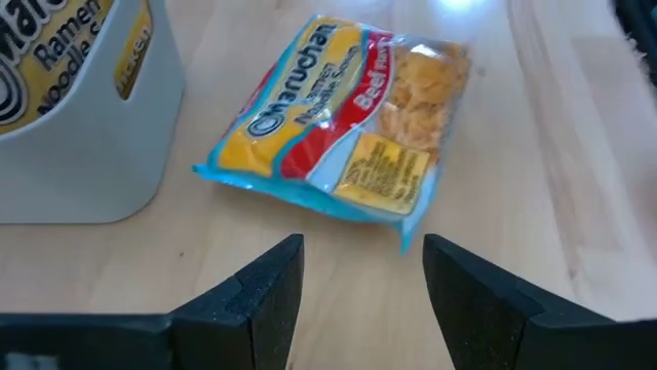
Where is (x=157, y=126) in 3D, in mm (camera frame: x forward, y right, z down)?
(183, -96, -34)

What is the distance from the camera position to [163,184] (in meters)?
0.187

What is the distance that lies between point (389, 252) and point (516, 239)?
7.1 cm

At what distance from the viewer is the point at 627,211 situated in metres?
0.191

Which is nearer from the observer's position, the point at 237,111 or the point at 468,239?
the point at 468,239

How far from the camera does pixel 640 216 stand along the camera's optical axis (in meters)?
0.190

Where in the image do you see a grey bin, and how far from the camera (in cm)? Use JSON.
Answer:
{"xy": [83, 113], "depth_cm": 12.4}

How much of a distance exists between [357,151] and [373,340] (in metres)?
0.089

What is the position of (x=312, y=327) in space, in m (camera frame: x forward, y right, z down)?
(0.155, -0.009, 0.065)

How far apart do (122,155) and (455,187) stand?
175 mm

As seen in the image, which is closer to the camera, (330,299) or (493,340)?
(493,340)

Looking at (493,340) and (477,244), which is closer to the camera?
(493,340)

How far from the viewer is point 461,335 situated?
8.0 centimetres

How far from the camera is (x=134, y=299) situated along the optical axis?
15.7cm

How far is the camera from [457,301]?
0.266 feet

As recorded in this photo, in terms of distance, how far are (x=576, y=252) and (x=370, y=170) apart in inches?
4.86

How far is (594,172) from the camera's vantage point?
0.666 ft

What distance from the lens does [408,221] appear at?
153mm
